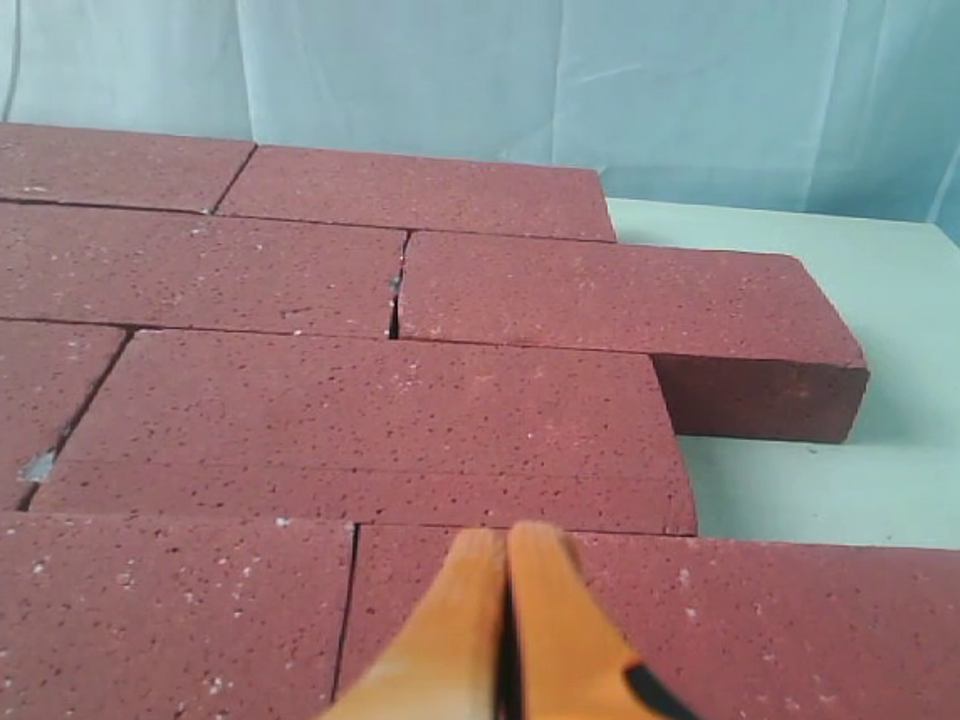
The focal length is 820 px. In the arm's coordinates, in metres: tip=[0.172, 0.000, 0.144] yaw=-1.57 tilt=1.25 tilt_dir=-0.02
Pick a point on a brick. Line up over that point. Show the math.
Brick: pixel (757, 356)
Spot straight below the gripper: below the picture
Gap right in the picture ~ 0.132 m
Gap up in the picture ~ 0.246 m
Picture right, in the arm's axes = (cos(yaw), sin(yaw)) = (cos(-1.57), sin(-1.57)) = (0.001, -1.000)
Picture up, in the arm's axes = (-sin(yaw), cos(yaw)) = (1.000, 0.001)
Move = gap right * picture right + gap up * picture up = 0.132 * (0.001, -1.000) + 0.246 * (1.000, 0.001) = (0.246, -0.132) m
New position = tip + move = (0.172, 0.000) + (0.246, -0.132) = (0.418, -0.132) m
Length of the move = sqrt(0.246**2 + (-0.132)**2) = 0.279 m
Lined up already (within 0.02 m)? 0.279 >= 0.02, so no
